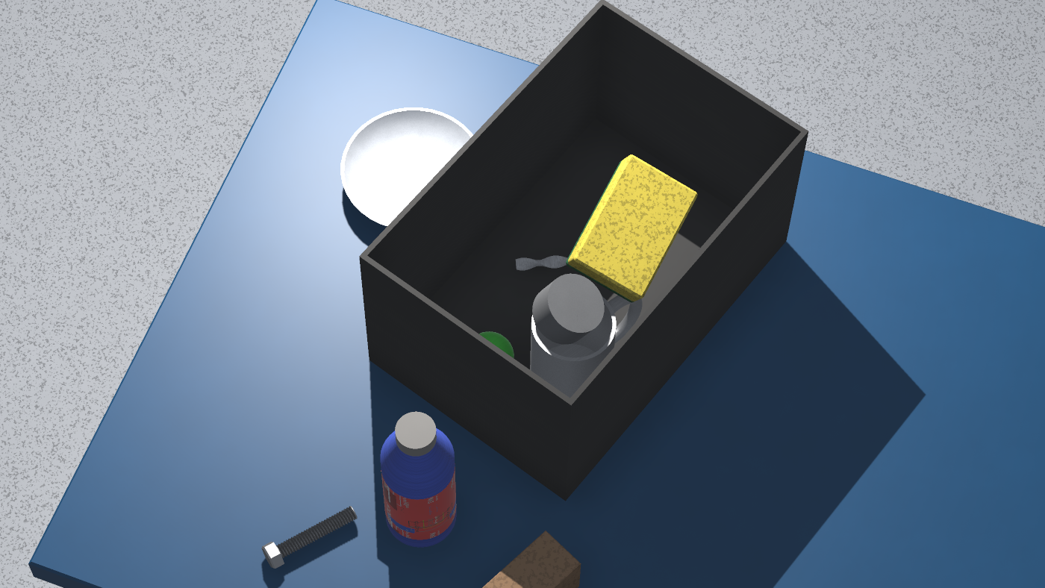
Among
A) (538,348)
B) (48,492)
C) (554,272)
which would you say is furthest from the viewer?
(48,492)

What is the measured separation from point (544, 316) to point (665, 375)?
0.144 m

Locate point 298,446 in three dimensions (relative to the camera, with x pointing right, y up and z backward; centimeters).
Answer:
(-17.7, -12.1, -199.4)

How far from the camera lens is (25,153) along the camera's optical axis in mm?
3120

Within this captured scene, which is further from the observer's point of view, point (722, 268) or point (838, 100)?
point (838, 100)

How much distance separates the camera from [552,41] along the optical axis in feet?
10.522

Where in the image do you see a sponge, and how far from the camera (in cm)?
[631,228], 193.9 cm

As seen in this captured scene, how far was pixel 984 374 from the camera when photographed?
79.93 inches

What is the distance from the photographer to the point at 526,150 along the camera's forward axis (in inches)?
80.40

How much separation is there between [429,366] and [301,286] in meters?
0.168

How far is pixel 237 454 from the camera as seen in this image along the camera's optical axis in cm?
199.0

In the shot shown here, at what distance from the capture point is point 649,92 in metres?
2.047

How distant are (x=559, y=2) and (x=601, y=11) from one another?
1245 millimetres

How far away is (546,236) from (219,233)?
272 millimetres

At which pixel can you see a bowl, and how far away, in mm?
(398, 158), 2119 mm

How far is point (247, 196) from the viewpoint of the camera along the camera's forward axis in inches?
82.83

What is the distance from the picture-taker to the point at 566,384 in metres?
1.958

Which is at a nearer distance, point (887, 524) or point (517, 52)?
point (887, 524)

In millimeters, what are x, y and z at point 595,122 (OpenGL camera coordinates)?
(62, 145, -2139)
